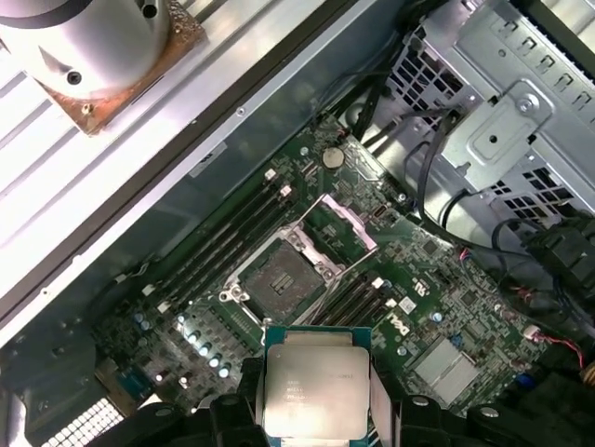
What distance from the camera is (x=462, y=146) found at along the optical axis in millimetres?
265

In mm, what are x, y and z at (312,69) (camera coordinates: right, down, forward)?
(10, -94, 220)

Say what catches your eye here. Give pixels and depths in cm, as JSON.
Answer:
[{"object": "motherboard", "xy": [437, 271], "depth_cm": 33.7}, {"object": "open socket", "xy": [284, 278], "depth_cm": 33.6}]

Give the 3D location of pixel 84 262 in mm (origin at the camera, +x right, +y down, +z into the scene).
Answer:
(-109, 18, 189)

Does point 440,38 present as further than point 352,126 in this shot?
No

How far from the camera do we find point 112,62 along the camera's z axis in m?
0.327

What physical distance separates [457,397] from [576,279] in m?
0.145

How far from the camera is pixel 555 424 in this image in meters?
0.271

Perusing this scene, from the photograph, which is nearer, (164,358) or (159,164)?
(159,164)

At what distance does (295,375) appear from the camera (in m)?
0.151

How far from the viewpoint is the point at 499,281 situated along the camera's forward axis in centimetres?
33.5

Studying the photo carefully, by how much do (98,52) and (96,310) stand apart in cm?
21.8

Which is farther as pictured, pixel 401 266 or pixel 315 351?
pixel 401 266

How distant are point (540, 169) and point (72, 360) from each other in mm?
369

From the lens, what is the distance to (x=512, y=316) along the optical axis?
33.9cm

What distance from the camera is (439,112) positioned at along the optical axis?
0.319 m

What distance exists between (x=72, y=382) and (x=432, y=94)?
0.356m

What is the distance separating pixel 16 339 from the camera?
0.637ft
